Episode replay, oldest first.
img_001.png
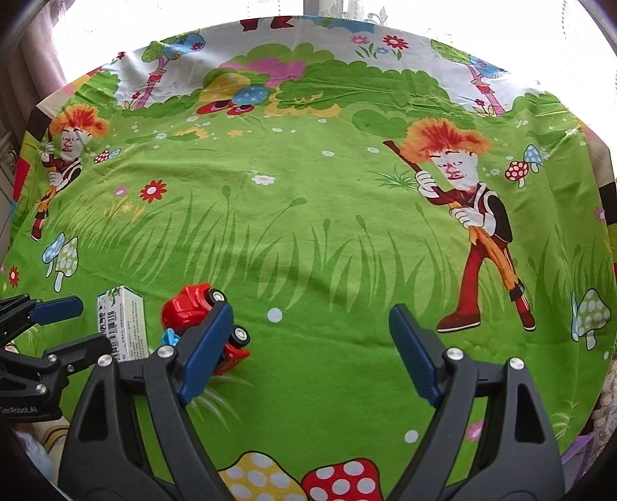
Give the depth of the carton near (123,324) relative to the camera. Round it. About 11 cm.
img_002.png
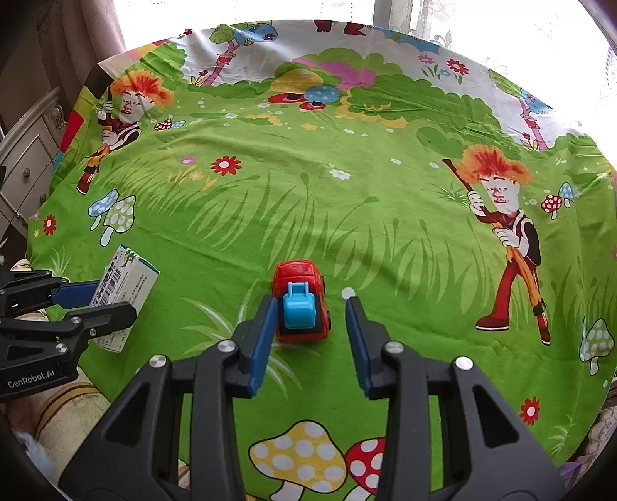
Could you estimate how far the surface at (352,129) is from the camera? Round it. About 29 cm.
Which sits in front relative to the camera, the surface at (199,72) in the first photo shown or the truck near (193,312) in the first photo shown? The truck near (193,312) in the first photo shown.
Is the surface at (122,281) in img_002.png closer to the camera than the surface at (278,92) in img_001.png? Yes.
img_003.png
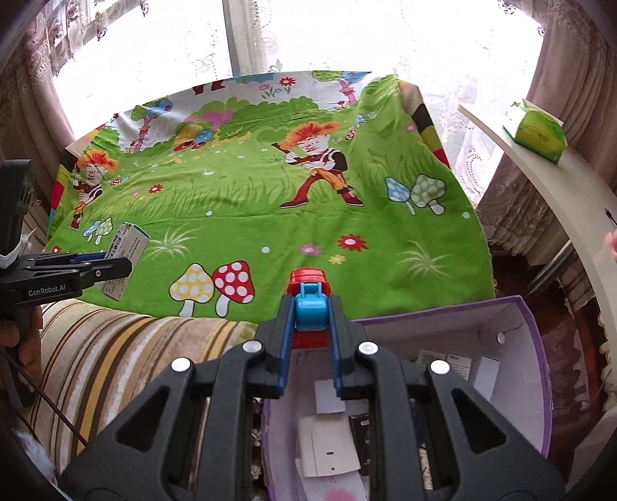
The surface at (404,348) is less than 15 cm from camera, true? No.
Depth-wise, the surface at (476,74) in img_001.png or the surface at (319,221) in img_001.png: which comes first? The surface at (319,221) in img_001.png.
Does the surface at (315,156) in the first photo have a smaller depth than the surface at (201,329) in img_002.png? No.
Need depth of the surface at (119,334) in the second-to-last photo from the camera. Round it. About 12 cm.
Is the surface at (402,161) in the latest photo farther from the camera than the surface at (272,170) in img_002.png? Yes.
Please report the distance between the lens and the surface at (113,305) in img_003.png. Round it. About 24 cm.
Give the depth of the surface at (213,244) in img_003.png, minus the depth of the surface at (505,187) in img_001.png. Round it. 10 cm.
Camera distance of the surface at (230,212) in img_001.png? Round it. About 19 cm.
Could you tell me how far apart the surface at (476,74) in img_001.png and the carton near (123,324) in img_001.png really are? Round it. About 56 cm.
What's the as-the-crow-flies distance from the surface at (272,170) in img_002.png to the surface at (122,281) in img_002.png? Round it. About 18 cm.
